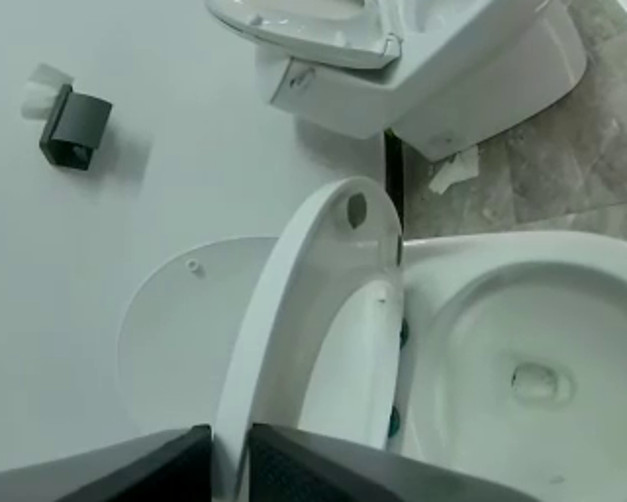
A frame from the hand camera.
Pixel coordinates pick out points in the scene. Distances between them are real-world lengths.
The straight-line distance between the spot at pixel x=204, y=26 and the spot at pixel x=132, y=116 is forty-four centimetres.
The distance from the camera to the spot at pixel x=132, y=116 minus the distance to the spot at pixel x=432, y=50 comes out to ten centimetres.
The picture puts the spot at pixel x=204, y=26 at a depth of eighty-three centimetres.
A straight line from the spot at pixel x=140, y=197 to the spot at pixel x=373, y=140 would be eighty-three centimetres long.
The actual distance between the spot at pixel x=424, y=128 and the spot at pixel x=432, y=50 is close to thirty-four centimetres.
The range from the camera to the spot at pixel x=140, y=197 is sixty-five centimetres.
